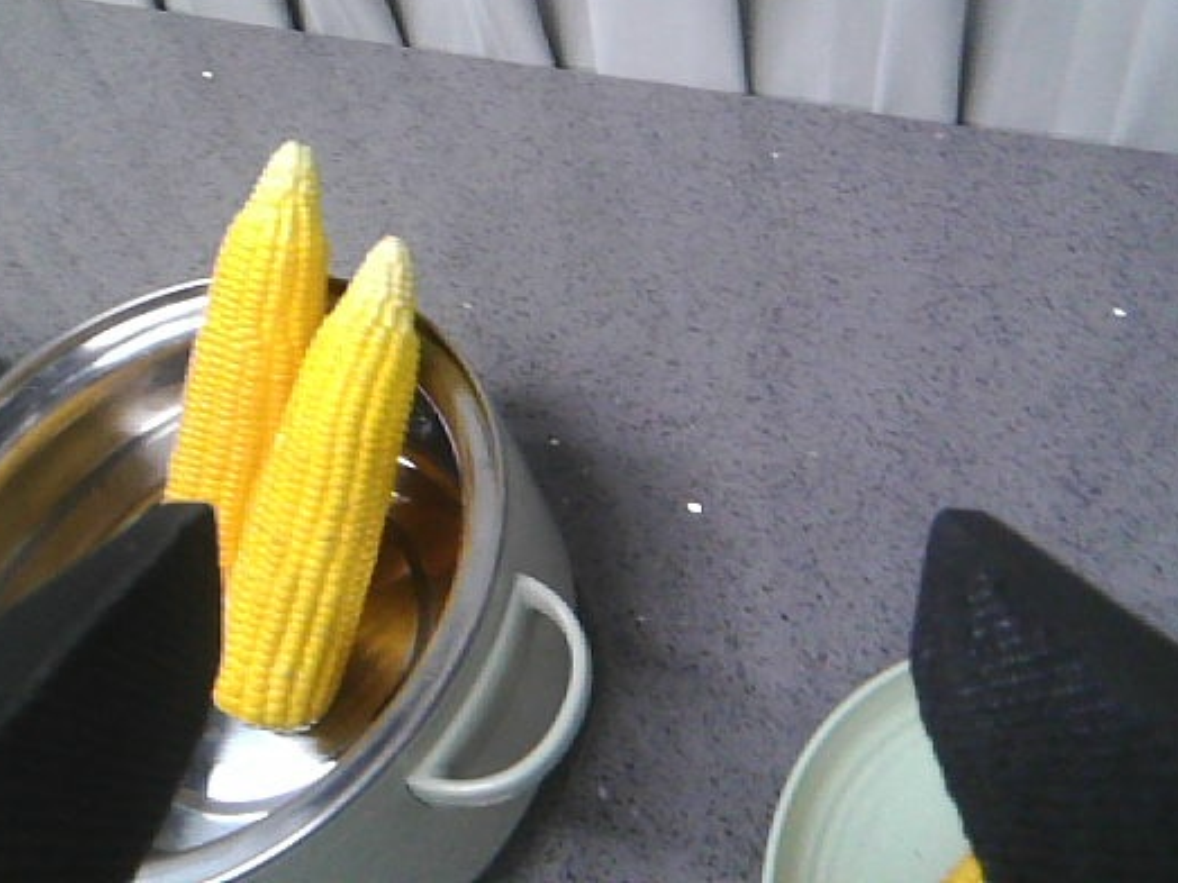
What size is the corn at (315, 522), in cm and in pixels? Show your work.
True span ≈ 17.9 cm
Opposite edges: (261, 725), (392, 239)
Apparent span = √((392 − 261)² + (725 − 239)²) = 503 px
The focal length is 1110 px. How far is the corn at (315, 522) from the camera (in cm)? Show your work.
Distance from the camera = focal length × true span ÷ apparent span = 1110 × 17.9 ÷ 503 = 39.5 cm
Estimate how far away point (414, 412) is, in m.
0.439
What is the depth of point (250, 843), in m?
0.319
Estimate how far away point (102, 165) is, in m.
0.758
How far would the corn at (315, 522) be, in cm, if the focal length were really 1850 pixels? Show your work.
Distance from the camera = focal length × true span ÷ apparent span = 1850 × 17.9 ÷ 503 = 65.8 cm
